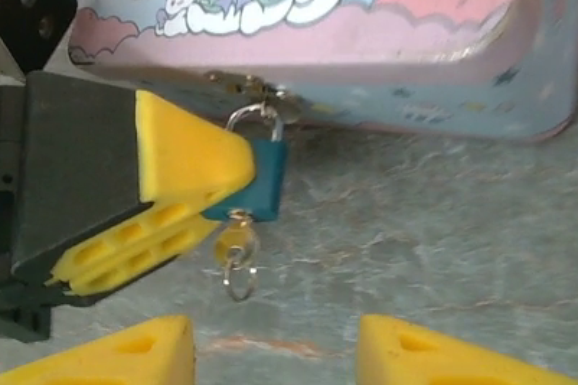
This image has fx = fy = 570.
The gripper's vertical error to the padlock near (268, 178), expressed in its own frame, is 0.021 m down.
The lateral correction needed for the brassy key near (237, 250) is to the left.
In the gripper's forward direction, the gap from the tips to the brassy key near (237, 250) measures 0.078 m.
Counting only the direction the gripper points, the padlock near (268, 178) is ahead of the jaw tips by 0.088 m.
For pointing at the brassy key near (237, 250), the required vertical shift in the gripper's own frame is down.
